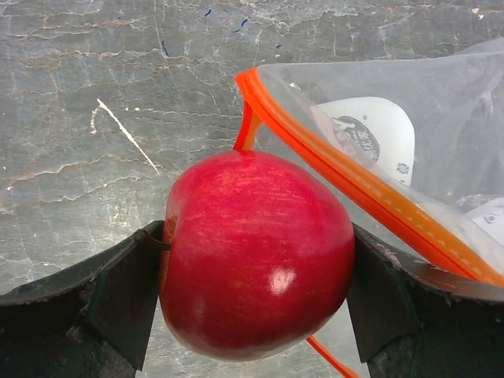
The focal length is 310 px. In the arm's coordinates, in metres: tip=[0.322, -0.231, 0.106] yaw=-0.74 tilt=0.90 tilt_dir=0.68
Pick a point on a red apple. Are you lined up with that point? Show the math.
Red apple: pixel (256, 252)
Spot straight below the gripper: (251, 228)
Offset right in the image ~ -0.008 m
Offset up in the image ~ 0.000 m
Image right, in the arm's axes = (cos(yaw), sin(yaw)) = (cos(-0.74), sin(-0.74)) = (0.738, -0.674)
Image up, in the arm's axes = (-sin(yaw), cos(yaw)) = (0.674, 0.738)
Move = offset right * image right + offset up * image up = -0.008 * (0.738, -0.674) + 0.000 * (0.674, 0.738) = (-0.006, 0.005) m
New position = tip + move = (0.322, -0.231) + (-0.006, 0.005) = (0.316, -0.226) m
Length of the move = sqrt((-0.006)**2 + 0.005**2) = 0.008 m
Lined up (within 0.02 m)? 0.008 < 0.02, so yes
